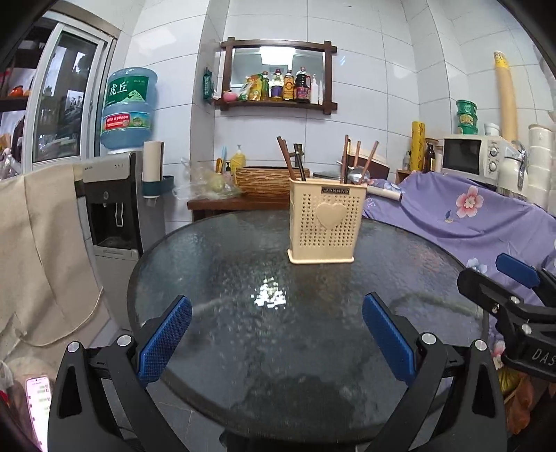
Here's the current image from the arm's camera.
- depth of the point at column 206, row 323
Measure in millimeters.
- 244 mm.
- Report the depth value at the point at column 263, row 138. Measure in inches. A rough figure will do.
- 50 in.
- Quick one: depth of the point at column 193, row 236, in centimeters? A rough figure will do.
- 53 cm.
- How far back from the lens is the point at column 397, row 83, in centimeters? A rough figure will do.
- 110 cm.
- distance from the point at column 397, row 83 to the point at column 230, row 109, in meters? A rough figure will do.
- 1.24 m.
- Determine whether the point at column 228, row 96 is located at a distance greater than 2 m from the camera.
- No.
